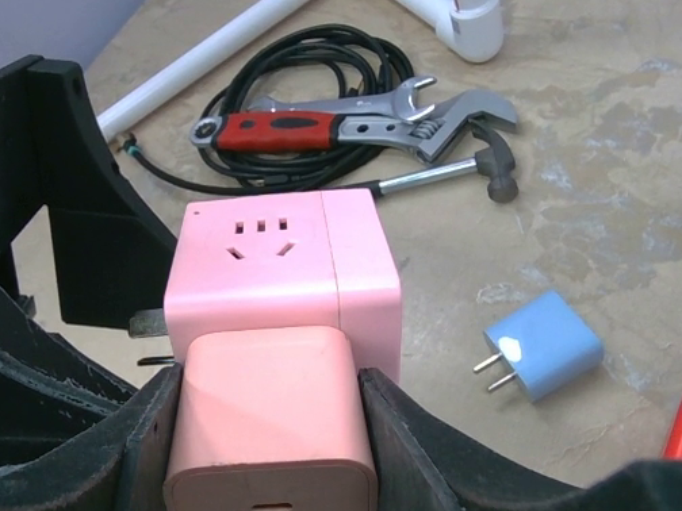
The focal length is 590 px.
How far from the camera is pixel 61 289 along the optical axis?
0.720 feet

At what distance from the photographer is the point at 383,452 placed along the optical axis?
112mm

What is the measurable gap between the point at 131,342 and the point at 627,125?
364 millimetres

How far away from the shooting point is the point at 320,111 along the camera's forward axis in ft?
1.487

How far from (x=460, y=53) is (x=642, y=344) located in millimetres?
243

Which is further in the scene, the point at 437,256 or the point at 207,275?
the point at 437,256

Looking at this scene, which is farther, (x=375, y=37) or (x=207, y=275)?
(x=375, y=37)

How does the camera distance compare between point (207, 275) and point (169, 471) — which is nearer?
point (169, 471)

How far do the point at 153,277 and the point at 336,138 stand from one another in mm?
247

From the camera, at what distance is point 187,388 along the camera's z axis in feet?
0.412

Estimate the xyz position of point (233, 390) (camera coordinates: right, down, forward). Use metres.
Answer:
(-0.023, 0.029, 0.123)

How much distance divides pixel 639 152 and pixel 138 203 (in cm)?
30.2

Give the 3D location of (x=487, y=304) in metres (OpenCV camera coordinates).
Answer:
(0.084, 0.029, 0.351)

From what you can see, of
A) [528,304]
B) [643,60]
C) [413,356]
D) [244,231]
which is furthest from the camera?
[643,60]

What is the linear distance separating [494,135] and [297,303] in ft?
0.948

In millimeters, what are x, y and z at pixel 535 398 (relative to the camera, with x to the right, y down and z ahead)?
(96, 72, 301)

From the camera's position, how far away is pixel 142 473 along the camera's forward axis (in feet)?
0.293

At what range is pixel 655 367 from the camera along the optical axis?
0.306 meters

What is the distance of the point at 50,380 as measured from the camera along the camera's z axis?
0.418 feet

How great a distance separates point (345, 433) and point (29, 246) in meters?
0.501

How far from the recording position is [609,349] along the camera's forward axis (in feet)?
1.040

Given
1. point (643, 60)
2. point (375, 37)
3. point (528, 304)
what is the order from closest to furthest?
point (528, 304) → point (643, 60) → point (375, 37)

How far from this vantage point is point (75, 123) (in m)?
0.190
